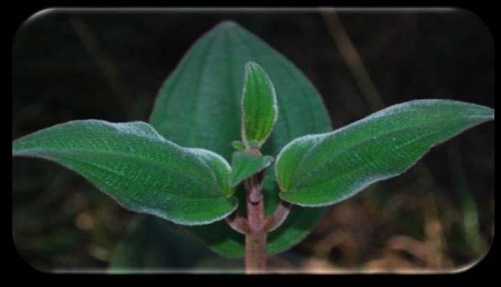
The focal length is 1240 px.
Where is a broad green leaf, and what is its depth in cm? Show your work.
Pixel: (219, 120)
Endpoints: (210, 30), (277, 251)
Size in the image = √((277 − 210)² + (251 − 30)²) = 231 px
Actual size ≈ 9.0 cm
Depth = focal length × actual size ÷ size in the image = 1240 × 9.0 ÷ 231 = 48.3 cm
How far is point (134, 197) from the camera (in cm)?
40.0
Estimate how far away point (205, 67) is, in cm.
48.5
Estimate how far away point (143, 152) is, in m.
0.400
